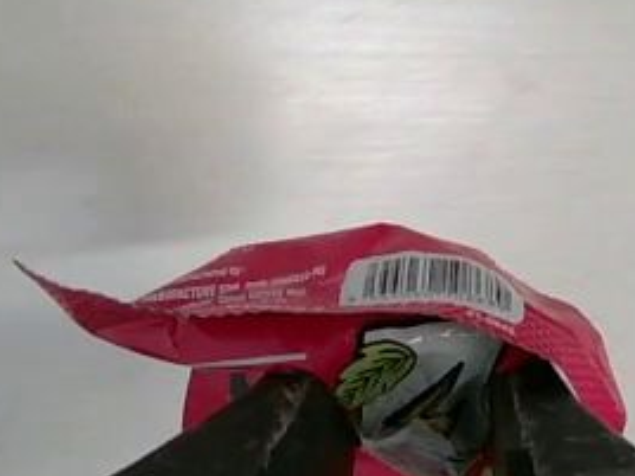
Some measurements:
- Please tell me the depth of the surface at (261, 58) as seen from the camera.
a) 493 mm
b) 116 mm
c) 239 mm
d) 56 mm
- c) 239 mm
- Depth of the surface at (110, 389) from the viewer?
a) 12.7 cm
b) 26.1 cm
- b) 26.1 cm
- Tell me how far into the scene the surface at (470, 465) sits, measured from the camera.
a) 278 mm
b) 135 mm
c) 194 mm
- b) 135 mm
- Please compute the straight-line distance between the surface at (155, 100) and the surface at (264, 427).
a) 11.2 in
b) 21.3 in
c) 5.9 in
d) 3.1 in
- c) 5.9 in
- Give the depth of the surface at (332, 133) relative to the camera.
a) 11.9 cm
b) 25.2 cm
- b) 25.2 cm
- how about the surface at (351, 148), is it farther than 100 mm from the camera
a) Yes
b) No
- a) Yes
